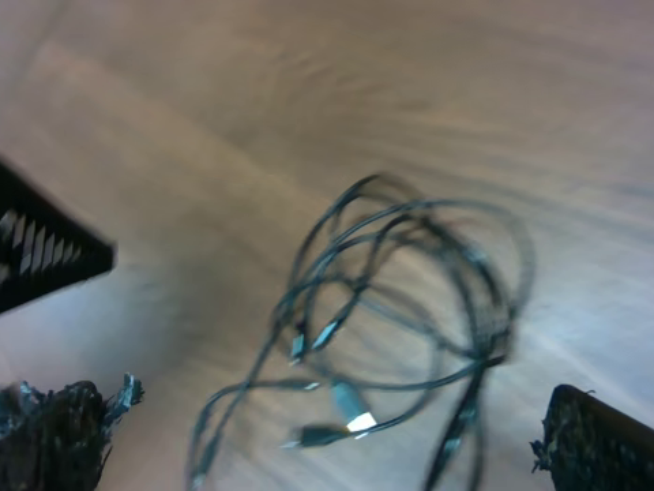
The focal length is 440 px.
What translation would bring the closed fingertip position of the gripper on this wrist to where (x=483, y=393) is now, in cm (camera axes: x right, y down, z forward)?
(10.7, 6.8, 20.9)

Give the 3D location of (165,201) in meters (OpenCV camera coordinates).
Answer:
(-0.179, -0.049, 0.492)

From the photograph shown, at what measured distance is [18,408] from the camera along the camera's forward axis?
1.640ft

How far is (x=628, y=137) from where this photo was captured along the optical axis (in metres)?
0.31

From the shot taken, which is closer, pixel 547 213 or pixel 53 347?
pixel 547 213

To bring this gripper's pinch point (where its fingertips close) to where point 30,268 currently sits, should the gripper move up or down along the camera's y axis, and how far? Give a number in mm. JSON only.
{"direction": "up", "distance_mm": 25}

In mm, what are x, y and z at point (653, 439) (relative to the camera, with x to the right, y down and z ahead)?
(51, 30, 67)

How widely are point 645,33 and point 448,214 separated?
0.20 metres

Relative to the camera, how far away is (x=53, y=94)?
0.66 m

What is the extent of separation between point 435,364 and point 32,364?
467 mm

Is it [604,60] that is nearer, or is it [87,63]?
[604,60]

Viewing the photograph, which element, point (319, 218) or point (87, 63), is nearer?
point (319, 218)

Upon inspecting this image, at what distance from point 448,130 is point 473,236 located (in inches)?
3.80

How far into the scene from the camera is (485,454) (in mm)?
293

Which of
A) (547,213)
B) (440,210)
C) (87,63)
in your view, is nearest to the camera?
(547,213)

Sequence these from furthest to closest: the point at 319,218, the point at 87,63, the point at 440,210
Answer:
the point at 87,63 > the point at 319,218 > the point at 440,210

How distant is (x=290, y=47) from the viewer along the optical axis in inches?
18.77

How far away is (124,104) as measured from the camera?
1.897 ft

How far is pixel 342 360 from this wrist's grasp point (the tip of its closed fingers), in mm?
266

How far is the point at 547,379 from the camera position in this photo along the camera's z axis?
0.29m

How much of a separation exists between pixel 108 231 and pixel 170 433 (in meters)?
0.25

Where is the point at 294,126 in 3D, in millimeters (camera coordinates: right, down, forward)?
(-32, -119, 442)

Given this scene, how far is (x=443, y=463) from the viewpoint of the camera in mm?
303

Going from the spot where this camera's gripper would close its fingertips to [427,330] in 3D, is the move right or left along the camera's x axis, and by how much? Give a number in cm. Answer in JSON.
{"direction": "right", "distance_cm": 7.4}

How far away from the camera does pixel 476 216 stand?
1.116 ft

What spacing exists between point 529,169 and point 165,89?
1.437 feet

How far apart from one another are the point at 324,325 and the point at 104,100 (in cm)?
46.2
